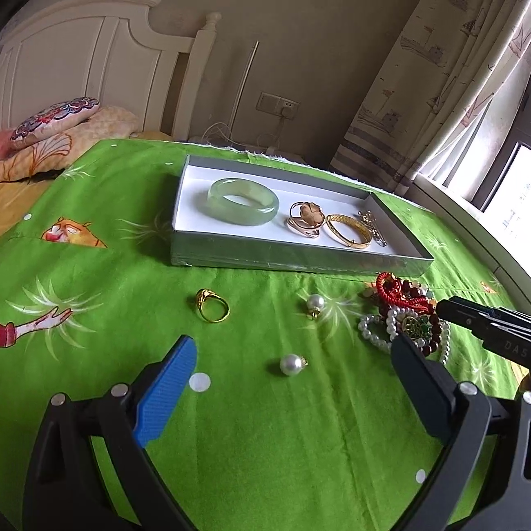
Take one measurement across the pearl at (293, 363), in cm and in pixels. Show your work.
True span ≈ 1.6 cm
Endpoints: (281, 370), (304, 358)
Span in the image = √((304 - 281)² + (370 - 358)²) = 26 px
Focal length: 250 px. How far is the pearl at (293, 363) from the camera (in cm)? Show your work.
Depth = focal length · true span / span in the image = 250 · 1.6 / 26 = 15.4 cm
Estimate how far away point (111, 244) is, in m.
0.166
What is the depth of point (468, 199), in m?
0.865
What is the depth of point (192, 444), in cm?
9.6
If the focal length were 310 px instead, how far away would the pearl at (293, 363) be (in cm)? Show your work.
Depth = focal length · true span / span in the image = 310 · 1.6 / 26 = 19.1 cm
